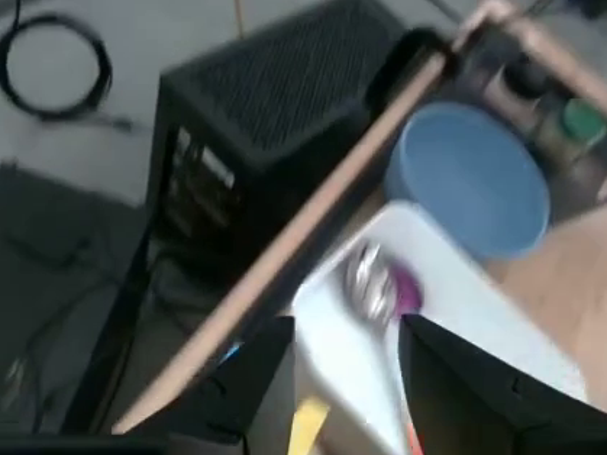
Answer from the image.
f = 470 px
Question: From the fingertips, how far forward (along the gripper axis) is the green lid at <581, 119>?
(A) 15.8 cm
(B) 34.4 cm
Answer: (B) 34.4 cm

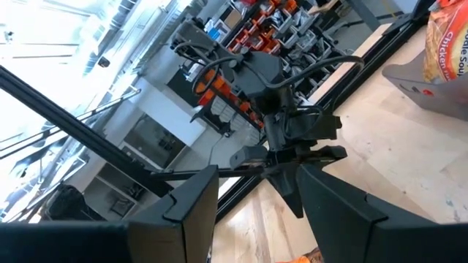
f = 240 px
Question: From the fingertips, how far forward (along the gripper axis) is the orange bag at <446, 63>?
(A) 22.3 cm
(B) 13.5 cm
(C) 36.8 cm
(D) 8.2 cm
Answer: (A) 22.3 cm

